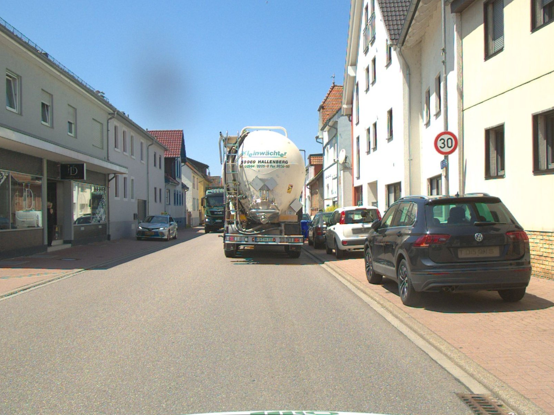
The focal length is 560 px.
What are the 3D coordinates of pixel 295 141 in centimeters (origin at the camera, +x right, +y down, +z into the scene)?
(54, -182, 1626)

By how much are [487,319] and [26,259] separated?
15085 mm

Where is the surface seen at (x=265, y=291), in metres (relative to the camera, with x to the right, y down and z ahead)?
(-0.23, 1.50, 10.41)

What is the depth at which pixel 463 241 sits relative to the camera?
26.1 ft

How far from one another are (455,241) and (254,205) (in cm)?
855

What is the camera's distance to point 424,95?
19.8 meters

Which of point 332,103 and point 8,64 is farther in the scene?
point 332,103

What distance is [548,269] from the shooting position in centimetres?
1081

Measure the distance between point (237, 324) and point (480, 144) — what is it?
8.69 metres

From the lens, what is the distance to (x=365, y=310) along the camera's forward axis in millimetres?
8612

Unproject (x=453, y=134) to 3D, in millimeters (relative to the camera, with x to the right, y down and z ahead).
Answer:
(4474, -1754, 14239)

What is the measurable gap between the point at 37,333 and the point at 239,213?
30.5ft

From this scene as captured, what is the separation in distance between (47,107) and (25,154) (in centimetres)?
330

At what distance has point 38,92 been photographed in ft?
66.5

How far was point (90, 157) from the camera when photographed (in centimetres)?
2299

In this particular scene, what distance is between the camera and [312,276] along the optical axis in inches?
515

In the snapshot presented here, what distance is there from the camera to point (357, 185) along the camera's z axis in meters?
31.8

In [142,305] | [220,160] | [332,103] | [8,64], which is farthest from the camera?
[332,103]

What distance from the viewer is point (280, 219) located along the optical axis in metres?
16.4

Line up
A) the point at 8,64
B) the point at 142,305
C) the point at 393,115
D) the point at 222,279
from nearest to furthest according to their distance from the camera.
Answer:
1. the point at 142,305
2. the point at 222,279
3. the point at 8,64
4. the point at 393,115

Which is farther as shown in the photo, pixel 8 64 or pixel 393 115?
pixel 393 115

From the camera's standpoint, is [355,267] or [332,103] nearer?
[355,267]

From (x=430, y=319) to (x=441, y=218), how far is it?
1.45 m
